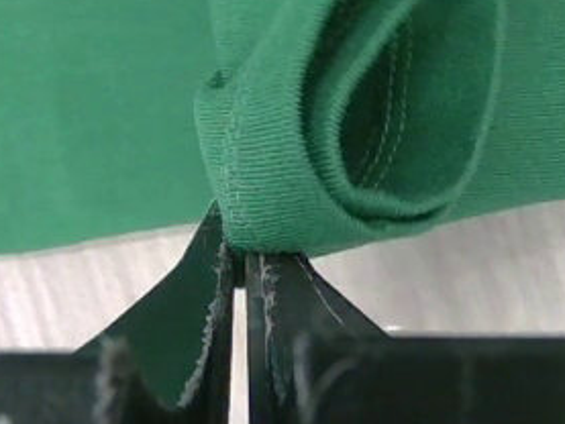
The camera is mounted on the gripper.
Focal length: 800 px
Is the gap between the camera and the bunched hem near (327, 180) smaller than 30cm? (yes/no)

Yes

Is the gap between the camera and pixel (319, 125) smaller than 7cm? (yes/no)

No

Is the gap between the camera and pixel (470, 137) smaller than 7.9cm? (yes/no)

No

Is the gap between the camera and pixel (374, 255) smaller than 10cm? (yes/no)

No

